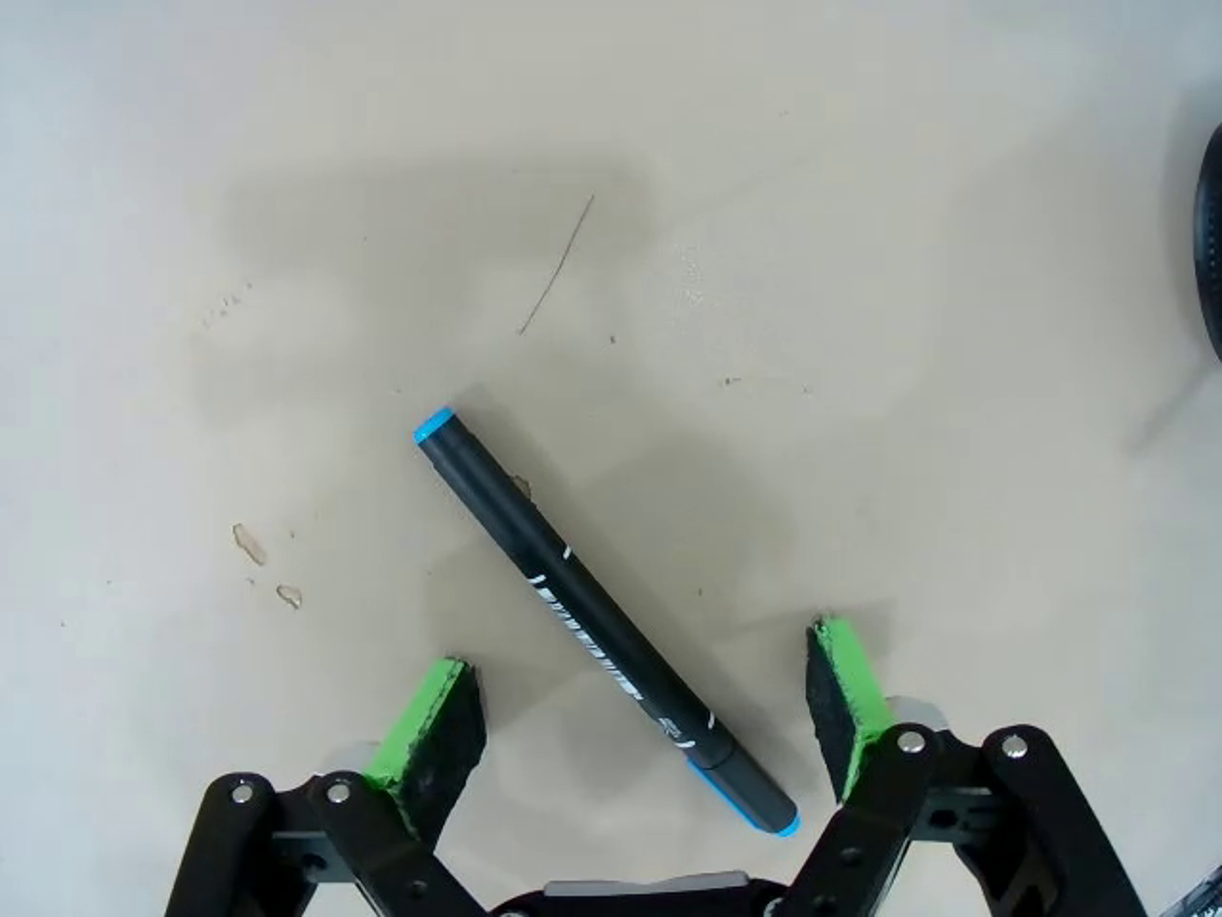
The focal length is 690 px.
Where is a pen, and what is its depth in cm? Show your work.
Pixel: (602, 644)
Edges: (584, 647), (624, 613)
Apparent size = √((624 - 584)² + (647 - 613)²) = 52 px
True size ≈ 1.0 cm
Depth = focal length · true size / apparent size = 690 · 1.0 / 52 = 13.3 cm
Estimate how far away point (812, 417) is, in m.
0.132
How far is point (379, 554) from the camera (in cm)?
13.5
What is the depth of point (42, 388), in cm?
11.9
